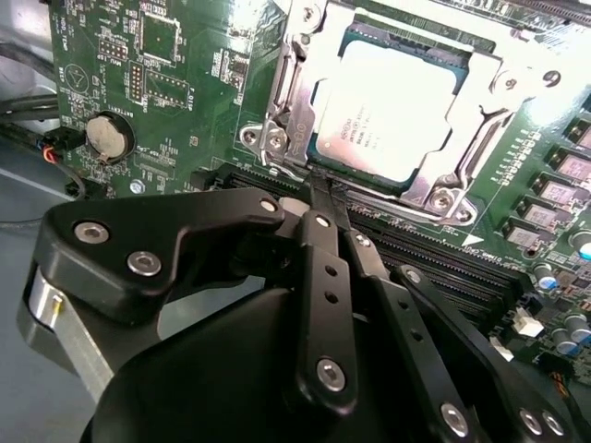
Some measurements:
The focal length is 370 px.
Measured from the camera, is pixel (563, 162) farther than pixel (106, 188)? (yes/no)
no
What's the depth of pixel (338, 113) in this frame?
I'd estimate 13.4 cm.
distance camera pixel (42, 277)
Maybe 7.0 cm.
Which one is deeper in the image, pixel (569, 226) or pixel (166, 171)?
It would be pixel (166, 171).
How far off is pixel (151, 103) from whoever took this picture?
Approximately 16.0 cm.
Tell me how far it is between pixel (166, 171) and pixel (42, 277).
Looks like 11.2 cm.
